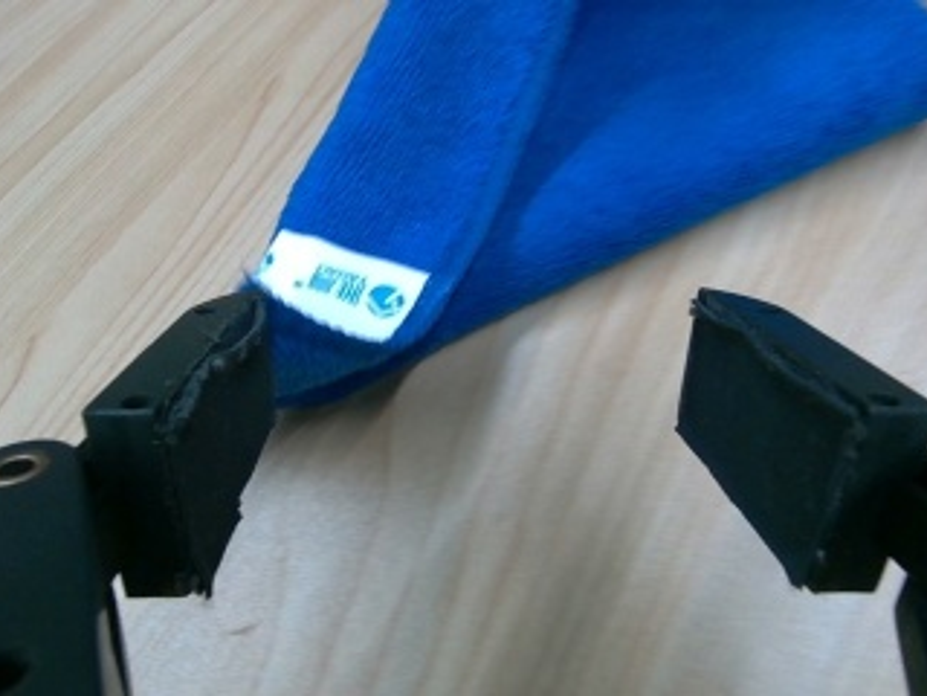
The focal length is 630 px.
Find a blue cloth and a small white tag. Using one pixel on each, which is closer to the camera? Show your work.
Blue cloth: at (554, 126), depth ~ 16.6 cm
Small white tag: at (349, 288), depth ~ 13.2 cm
Comparison: 13.2 < 16.6
Closer to the camera: small white tag
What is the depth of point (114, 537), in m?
0.07
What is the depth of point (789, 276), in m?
0.15
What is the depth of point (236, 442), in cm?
8.9
